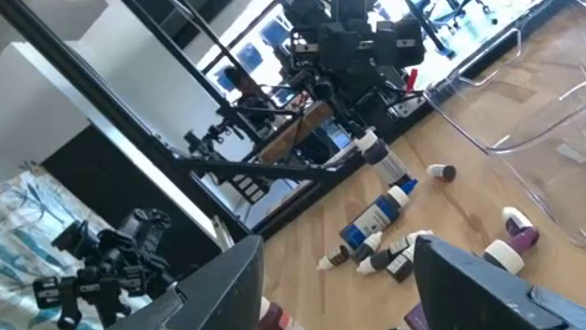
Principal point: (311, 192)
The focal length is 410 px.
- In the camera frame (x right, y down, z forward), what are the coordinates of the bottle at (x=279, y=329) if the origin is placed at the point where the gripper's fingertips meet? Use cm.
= (-3.9, 11.0, 26.5)
